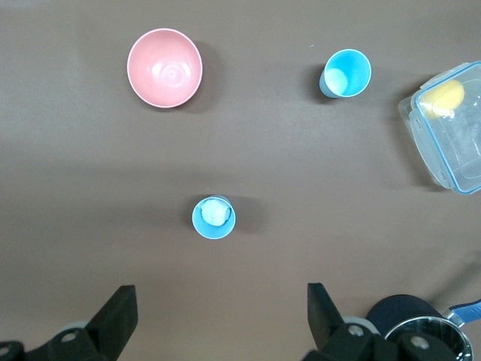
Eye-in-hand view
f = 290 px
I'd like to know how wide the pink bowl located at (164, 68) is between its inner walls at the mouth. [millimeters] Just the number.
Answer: 122
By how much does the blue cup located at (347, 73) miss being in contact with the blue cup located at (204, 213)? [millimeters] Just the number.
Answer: 256
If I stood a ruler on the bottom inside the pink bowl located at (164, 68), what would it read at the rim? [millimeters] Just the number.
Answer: 34
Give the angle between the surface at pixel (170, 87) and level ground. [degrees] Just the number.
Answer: 11
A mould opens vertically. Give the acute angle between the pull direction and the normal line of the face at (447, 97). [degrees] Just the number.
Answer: 10
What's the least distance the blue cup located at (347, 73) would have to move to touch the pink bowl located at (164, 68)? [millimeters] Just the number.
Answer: 210
